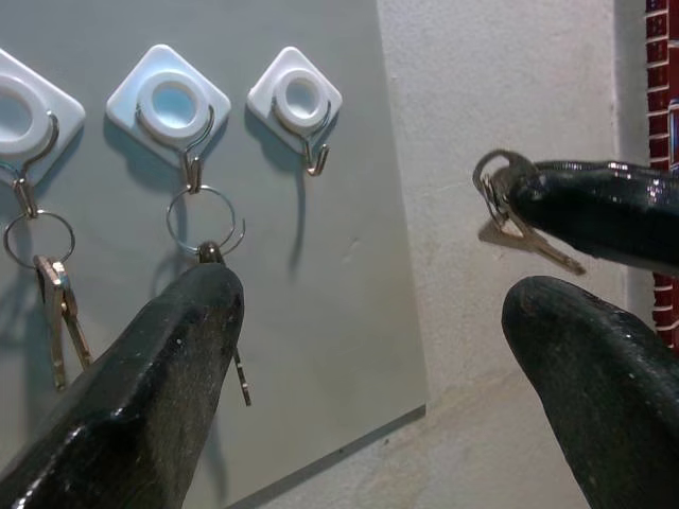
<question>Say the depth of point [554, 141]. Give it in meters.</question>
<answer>0.336 m</answer>
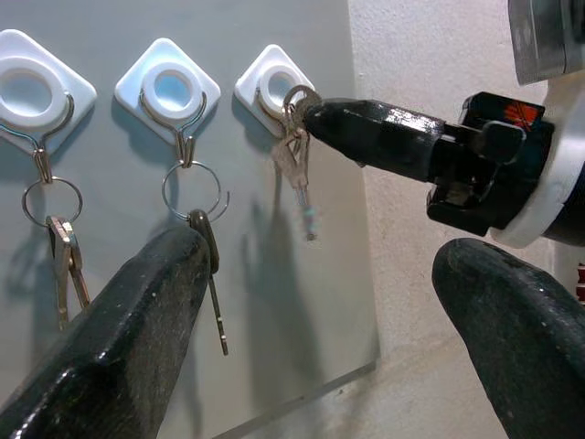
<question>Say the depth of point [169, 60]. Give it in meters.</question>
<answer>0.175 m</answer>
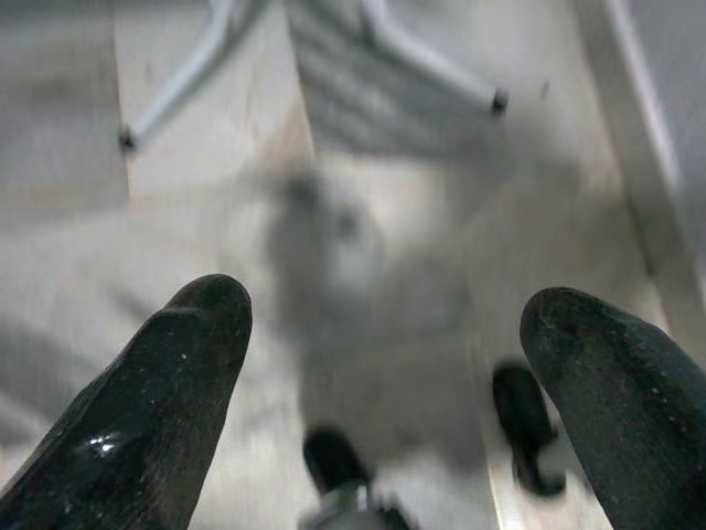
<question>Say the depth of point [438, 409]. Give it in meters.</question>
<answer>0.621 m</answer>
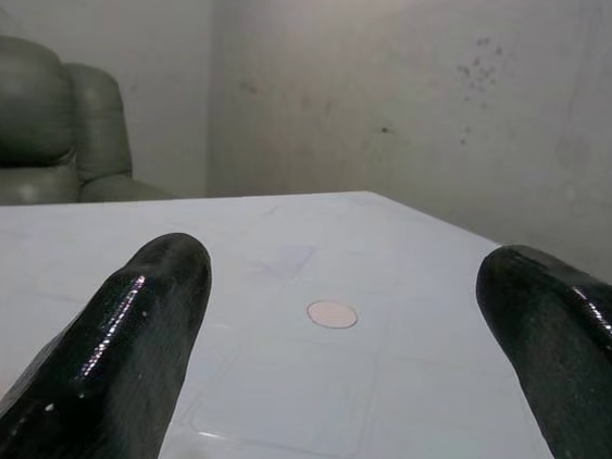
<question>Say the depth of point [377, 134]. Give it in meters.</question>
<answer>1.022 m</answer>
